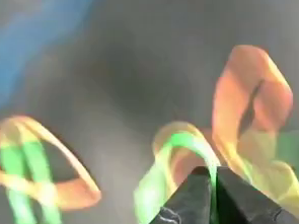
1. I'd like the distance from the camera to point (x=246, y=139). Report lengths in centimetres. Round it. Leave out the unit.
23
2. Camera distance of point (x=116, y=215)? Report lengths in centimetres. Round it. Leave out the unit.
23
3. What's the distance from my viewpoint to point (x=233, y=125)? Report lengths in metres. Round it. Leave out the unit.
0.22
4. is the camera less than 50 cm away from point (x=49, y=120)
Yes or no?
yes
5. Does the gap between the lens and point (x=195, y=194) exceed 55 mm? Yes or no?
yes
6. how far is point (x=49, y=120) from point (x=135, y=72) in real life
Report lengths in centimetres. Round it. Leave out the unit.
6
